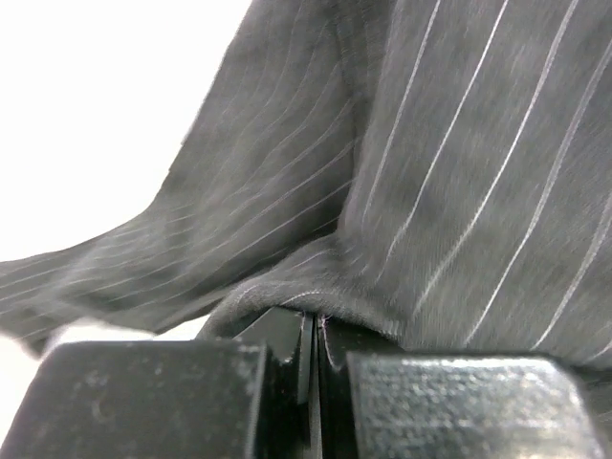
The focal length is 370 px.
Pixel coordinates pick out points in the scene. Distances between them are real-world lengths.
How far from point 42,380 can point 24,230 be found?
49.7 cm

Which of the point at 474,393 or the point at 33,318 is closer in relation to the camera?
the point at 474,393

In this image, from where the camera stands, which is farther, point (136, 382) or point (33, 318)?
point (33, 318)

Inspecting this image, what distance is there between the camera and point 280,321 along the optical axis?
0.092m

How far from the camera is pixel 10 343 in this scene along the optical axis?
33.1 cm

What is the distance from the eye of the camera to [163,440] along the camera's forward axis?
30 mm

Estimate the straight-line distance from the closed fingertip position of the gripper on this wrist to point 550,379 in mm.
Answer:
119

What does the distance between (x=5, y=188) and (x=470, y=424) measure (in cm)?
59.5

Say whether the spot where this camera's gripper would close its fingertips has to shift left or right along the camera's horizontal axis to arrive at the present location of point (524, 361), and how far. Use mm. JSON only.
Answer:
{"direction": "right", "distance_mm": 19}

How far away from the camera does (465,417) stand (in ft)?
0.099

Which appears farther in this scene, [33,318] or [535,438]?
[33,318]

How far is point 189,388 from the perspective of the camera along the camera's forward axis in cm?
3.2

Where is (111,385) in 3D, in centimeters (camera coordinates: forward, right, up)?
(3.2, -1.8, -1.4)

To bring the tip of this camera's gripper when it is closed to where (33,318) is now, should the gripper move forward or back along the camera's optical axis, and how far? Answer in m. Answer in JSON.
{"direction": "forward", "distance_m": 0.176}

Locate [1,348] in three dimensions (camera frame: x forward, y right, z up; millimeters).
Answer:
(327, -274, -105)

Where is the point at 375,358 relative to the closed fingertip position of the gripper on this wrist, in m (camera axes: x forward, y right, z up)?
(-0.116, 0.005, 0.008)

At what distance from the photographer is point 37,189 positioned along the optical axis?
478 millimetres

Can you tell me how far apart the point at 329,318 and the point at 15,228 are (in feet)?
1.571

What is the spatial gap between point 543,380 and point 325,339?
52mm

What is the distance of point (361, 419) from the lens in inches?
1.21

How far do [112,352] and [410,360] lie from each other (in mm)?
28

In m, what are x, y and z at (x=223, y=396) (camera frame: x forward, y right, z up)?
(0.032, -0.008, -0.014)

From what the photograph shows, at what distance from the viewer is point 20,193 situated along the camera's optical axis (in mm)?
465

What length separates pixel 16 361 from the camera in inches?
12.68

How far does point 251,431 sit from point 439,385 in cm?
1.7
